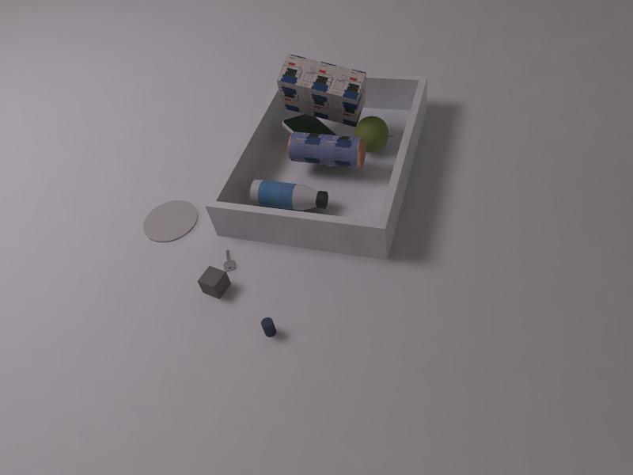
Query: In terms of distance to the camera, which is greater: the coaster at column 170, row 221 or the cube at column 214, row 282?
Result: The coaster
Query: In terms of distance to the camera, which is greater: the box at column 322, row 89 or pixel column 536, row 313?
Result: The box at column 322, row 89
Query: In terms of distance to the camera, which is greater: pixel column 490, row 261 or pixel column 337, row 125?
Result: Pixel column 337, row 125
Query: Could you tell me how far apart the cube at column 214, row 282 and the bottle at column 286, row 195 really are? A rough figure will do.
Result: 20 centimetres
Query: Tell me the distance between the box at column 322, row 89 and the coaster at column 170, row 221. A rough figure will do.
Result: 36 centimetres
